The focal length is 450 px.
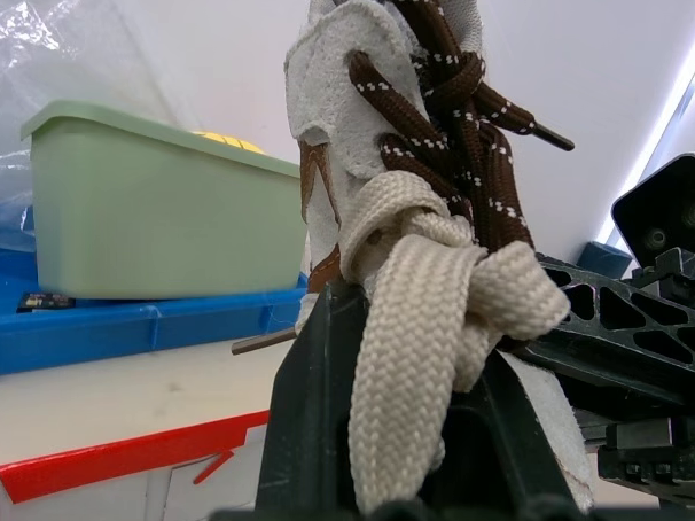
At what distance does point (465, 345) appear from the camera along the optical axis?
2.40 inches

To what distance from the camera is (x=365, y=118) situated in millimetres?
83

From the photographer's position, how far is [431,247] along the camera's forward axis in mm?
63

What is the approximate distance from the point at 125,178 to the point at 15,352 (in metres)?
0.160

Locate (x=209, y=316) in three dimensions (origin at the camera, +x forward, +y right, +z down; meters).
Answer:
(0.430, -0.132, 0.053)

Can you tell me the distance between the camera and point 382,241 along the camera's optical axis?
0.249 feet

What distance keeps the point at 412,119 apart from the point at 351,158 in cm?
1.3

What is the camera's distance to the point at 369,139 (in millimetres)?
83

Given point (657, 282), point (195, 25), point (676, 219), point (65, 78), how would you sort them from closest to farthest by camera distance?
point (657, 282) < point (676, 219) < point (65, 78) < point (195, 25)

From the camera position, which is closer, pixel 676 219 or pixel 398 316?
pixel 398 316

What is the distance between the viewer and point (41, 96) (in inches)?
17.87

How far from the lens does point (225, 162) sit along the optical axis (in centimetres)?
43.3

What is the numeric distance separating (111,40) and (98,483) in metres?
0.460

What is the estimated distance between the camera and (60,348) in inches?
14.12

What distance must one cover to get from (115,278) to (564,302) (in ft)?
1.240

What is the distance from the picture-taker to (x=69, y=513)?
228mm

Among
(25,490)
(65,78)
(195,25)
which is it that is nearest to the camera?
(25,490)

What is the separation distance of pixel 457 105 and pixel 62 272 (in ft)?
1.198

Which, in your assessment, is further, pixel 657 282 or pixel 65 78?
pixel 65 78

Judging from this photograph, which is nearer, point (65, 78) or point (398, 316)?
point (398, 316)

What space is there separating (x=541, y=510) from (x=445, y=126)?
0.211 ft

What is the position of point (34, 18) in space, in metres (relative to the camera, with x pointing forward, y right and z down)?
(0.439, -0.311, -0.241)

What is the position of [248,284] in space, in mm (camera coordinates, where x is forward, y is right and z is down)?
(462, -102, 24)
